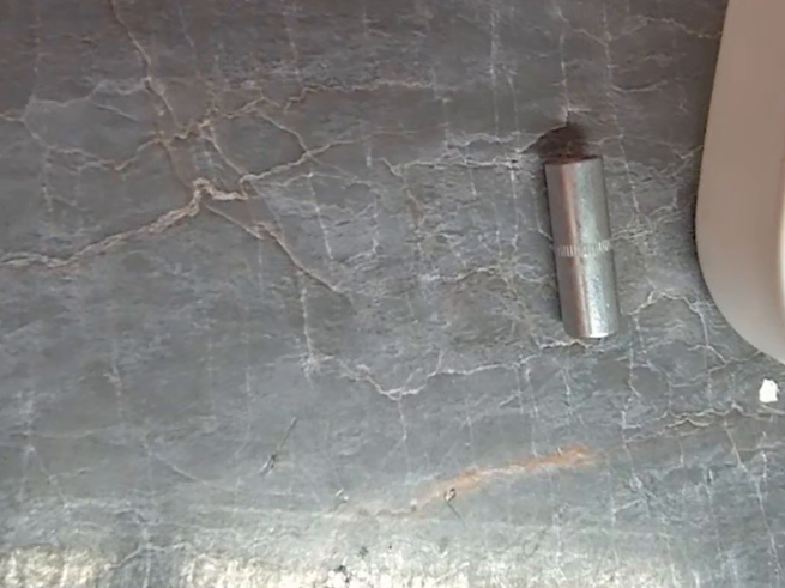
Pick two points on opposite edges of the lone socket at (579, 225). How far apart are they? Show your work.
Physical size ≈ 5.0 cm
Edges: (572, 152), (592, 338)
Size in the image = sqrt((592 - 572)^2 + (338 - 152)^2) = 187 px
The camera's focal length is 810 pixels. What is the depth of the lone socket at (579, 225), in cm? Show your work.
Depth = focal length * physical size / size in the image = 810 * 5.0 / 187 = 21.7 cm
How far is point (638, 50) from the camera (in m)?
0.243
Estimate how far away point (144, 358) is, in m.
0.215
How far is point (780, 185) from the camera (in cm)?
18.7
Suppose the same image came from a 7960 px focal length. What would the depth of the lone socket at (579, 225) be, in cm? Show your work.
Depth = focal length * physical size / size in the image = 7960 * 5.0 / 187 = 212.8 cm
